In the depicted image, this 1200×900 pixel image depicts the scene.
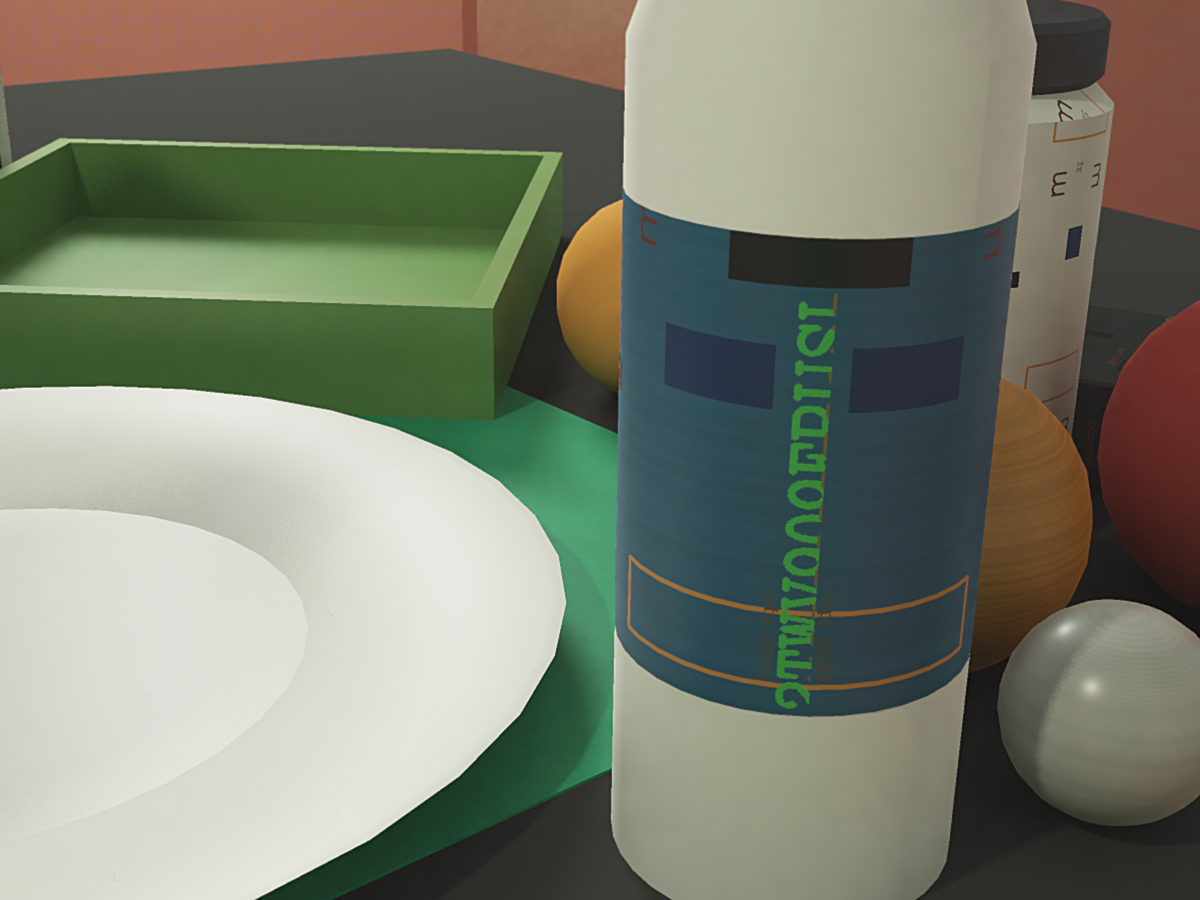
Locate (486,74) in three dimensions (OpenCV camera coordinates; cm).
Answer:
(-7.4, -24.5, 107.4)

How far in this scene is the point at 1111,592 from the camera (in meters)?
0.382

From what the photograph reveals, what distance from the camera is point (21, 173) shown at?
0.631 m

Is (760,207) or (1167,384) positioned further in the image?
(1167,384)

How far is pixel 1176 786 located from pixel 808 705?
0.239 ft

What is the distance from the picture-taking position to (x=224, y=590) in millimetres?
367

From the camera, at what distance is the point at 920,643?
25.3 cm

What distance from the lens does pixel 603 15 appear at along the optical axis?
2.930 metres

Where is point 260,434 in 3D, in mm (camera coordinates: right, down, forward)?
(-89, -4, 429)

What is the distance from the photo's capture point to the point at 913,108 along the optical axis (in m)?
0.219

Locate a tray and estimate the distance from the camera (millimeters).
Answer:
(276, 247), 646 millimeters

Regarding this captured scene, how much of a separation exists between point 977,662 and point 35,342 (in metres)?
0.295

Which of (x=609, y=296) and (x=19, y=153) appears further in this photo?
(x=19, y=153)

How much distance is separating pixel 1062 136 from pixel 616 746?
0.554 feet

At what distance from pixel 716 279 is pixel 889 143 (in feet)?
0.100

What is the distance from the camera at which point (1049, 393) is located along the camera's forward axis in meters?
0.379

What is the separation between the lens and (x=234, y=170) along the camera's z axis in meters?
0.677

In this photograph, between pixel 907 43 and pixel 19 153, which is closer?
pixel 907 43
